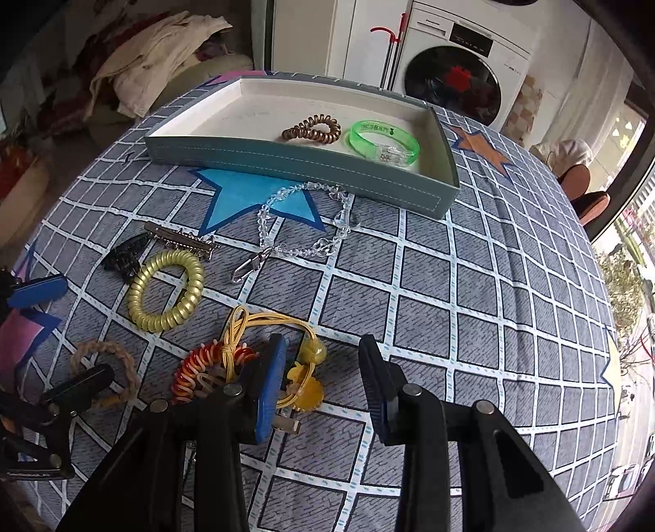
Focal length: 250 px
range offset the spot at <138, 288> behind the spot at <402, 374>:
39 millimeters
distant one of the spot at <388, 334>, the spot at <404, 249>:
the spot at <404, 249>
depth of the spot at <501, 175>:
260 millimeters
camera depth of the spot at <310, 360>:
119 millimeters
the spot at <315, 73> z distance from camera:
793 millimeters
Distance (the spot at <310, 360>, the spot at <388, 334>):
47 millimeters
